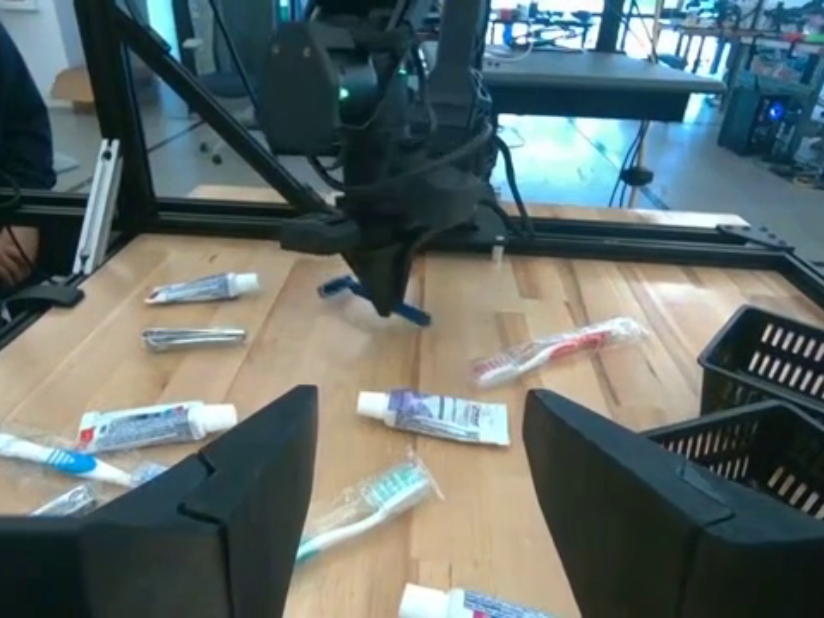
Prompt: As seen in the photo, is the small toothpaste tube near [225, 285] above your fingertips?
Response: yes

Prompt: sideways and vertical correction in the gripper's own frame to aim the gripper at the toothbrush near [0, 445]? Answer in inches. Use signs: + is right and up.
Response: -9.6, -5.6

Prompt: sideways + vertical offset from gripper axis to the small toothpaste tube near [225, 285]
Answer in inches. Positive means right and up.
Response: -6.1, -4.1

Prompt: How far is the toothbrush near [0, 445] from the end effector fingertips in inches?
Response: 13.5

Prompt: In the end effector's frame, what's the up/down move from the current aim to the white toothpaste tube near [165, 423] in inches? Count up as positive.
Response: -5.3

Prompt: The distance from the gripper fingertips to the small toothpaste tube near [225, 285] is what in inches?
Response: 17.3

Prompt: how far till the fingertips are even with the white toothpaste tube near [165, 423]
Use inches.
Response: 8.2

